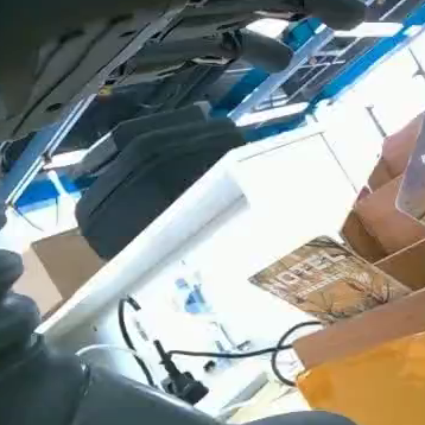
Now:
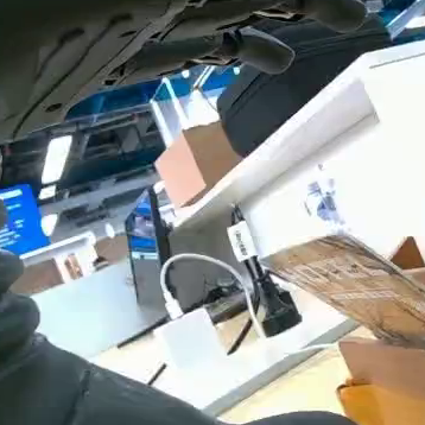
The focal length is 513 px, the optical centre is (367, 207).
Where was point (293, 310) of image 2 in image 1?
[199, 383]
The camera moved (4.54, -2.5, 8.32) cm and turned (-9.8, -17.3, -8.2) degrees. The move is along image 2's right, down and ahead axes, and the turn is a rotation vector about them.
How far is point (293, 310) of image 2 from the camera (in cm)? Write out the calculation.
Same point in image 1: (199, 383)
Lens distortion: small
Corrected for the turn = (199, 383) rotated by (9.8, 17.3, 8.2) degrees = (348, 270)
Parallax in x = 348 - 293 = 55 px
Pixels from centre = 348 - 367 = -19 px
Depth = (focal length × move right - pixels from centre × move ahead) / parallax = (513 × 4.54 - (-19) × 8.32) / 55 = (2329.02 - (-158.08)) / 55 = 2487.1 / 55 = 45.2 cm
